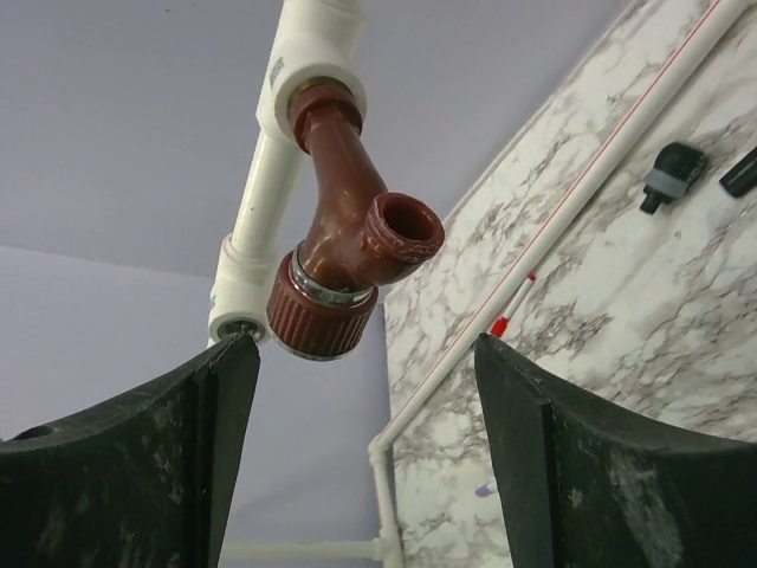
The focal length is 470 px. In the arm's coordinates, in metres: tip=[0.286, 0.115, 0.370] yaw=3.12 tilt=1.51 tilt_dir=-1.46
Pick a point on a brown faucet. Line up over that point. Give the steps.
Brown faucet: at (369, 237)
Spot straight below the gripper: right of the image
Error right in the image ≈ 0.047 m (measured in the arm's xy plane; from this camera angle, the point appears left of the landing spot)
Error up in the image ≈ 0.007 m
Image right, in the arm's axes = (cos(yaw), sin(yaw)) = (cos(3.12), sin(3.12)) = (-1.000, 0.022)
Image up, in the arm's axes = (-sin(yaw), cos(yaw)) = (-0.022, -1.000)
Move = error right * image right + error up * image up = 0.047 * (-1.000, 0.022) + 0.007 * (-0.022, -1.000) = (-0.047, -0.006) m
New position = tip + move = (0.286, 0.115) + (-0.047, -0.006) = (0.239, 0.109) m
Length of the move = sqrt((-0.047)^2 + (-0.006)^2) = 0.047 m
Lined up already (within 0.02 m)? 0.047 >= 0.02, so no
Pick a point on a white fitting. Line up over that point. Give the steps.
White fitting: at (319, 32)
Spot straight below the gripper: right of the image
Error right in the image ≈ 0.029 m (measured in the arm's xy plane; from this camera angle, the point appears left of the landing spot)
Error up in the image ≈ 0.116 m
Image right, in the arm's axes = (cos(yaw), sin(yaw)) = (cos(3.12), sin(3.12)) = (-1.000, 0.022)
Image up, in the arm's axes = (-sin(yaw), cos(yaw)) = (-0.022, -1.000)
Move = error right * image right + error up * image up = 0.029 * (-1.000, 0.022) + 0.116 * (-0.022, -1.000) = (-0.032, -0.115) m
New position = tip + move = (0.286, 0.115) + (-0.032, -0.115) = (0.254, 0.000) m
Length of the move = sqrt((-0.032)^2 + (-0.115)^2) = 0.119 m
Lined up already (within 0.02 m)? 0.119 >= 0.02, so no
